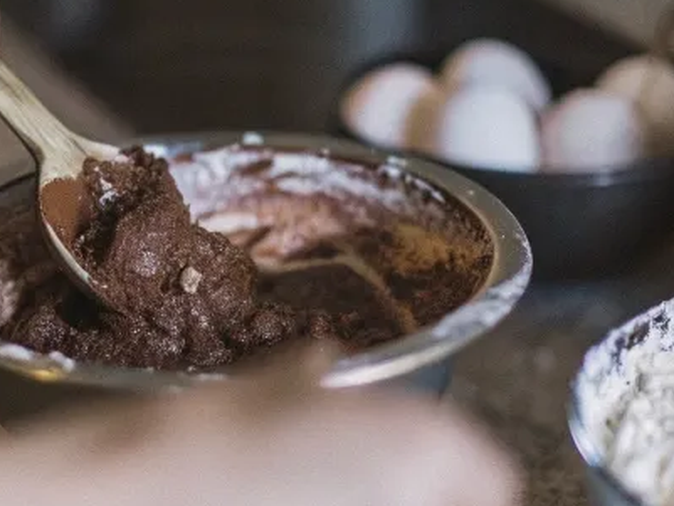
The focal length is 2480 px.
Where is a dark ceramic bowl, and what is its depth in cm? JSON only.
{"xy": [600, 199], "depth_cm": 99.6}
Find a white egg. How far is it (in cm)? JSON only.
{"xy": [483, 130], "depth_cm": 102.6}
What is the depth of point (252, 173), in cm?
98.1
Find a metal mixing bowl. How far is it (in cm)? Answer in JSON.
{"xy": [91, 380], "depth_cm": 81.4}
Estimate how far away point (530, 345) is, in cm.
101.9
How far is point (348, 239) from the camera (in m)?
0.972
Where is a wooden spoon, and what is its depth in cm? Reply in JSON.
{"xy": [41, 145], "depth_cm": 93.5}
